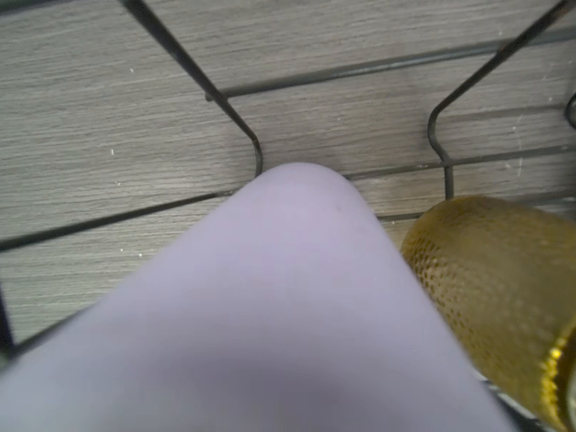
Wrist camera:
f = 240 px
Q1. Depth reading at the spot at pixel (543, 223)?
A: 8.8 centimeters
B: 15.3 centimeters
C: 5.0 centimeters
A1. A

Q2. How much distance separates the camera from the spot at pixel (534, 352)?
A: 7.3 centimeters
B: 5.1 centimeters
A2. A

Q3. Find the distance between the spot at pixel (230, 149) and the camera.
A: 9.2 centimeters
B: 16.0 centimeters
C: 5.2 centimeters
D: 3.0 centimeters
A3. B

